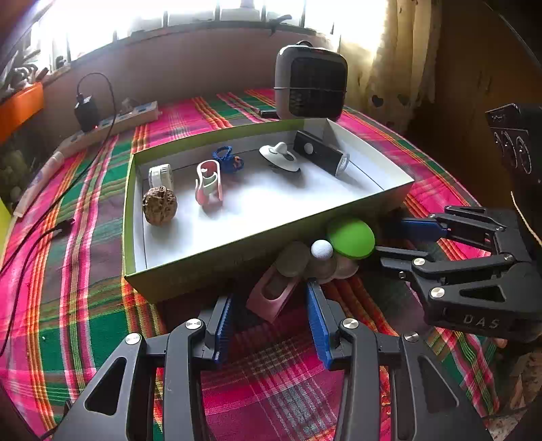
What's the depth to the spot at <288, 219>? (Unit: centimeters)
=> It's about 16.8 centimeters away.
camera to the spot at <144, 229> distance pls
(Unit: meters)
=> The camera is 0.148 meters from the spot at <144, 229>.
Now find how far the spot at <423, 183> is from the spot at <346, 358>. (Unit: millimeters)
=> Just about 280 millimeters.
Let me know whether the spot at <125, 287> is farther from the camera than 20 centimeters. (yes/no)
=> no
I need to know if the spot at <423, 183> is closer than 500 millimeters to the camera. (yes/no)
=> yes
